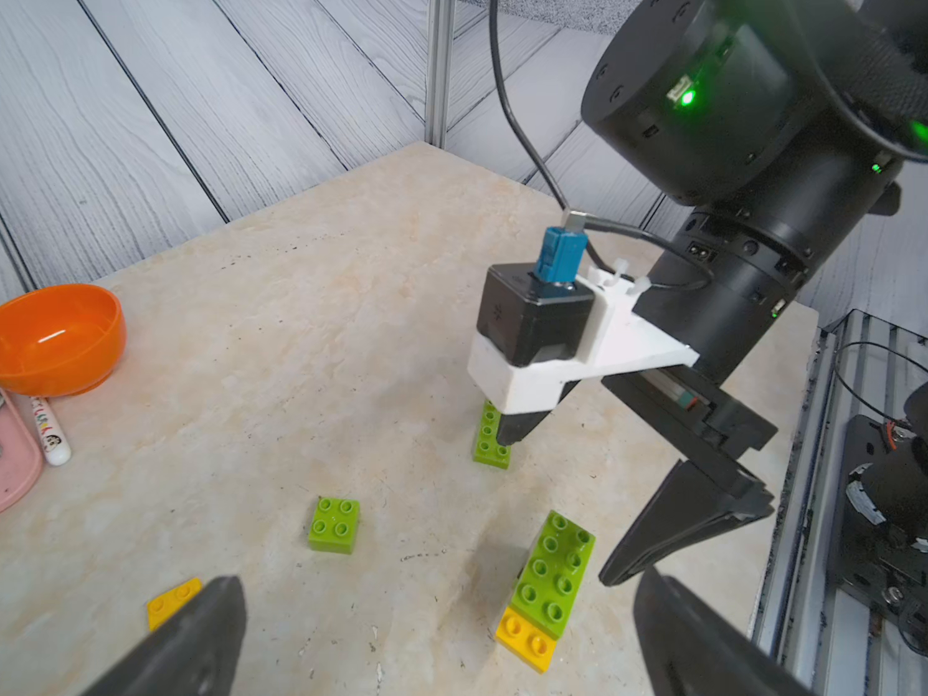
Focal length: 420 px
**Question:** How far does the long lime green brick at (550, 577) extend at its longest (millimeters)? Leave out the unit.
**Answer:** 62

